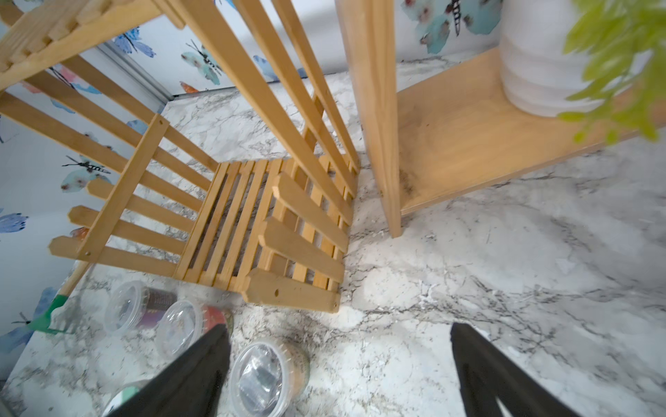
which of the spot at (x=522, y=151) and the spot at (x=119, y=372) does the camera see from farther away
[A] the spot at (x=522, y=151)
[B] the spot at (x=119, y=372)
[B]
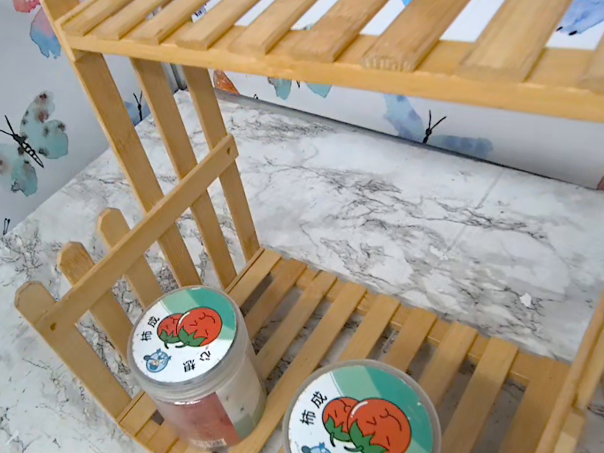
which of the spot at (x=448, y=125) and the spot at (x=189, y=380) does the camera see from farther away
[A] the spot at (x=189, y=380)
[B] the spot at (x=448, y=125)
[B]
